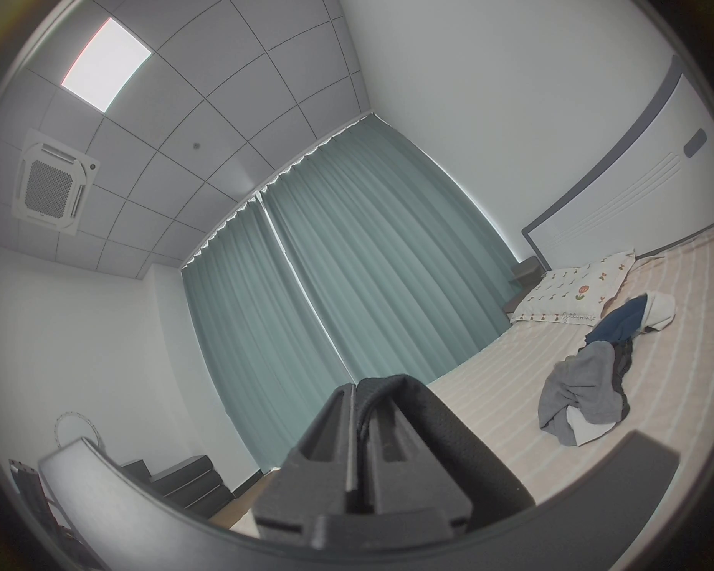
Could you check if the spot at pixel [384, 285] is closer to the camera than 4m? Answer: Yep.
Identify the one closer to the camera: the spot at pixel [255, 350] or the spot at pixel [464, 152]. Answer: The spot at pixel [464, 152].
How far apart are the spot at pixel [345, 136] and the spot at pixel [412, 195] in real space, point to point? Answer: 1.11m.
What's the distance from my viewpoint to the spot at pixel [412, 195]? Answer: 1.66m.
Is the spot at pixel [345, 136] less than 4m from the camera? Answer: Yep.
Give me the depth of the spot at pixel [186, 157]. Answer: 1.24m.
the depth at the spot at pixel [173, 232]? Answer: 1.78m.
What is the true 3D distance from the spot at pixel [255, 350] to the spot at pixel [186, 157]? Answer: 1.98m.
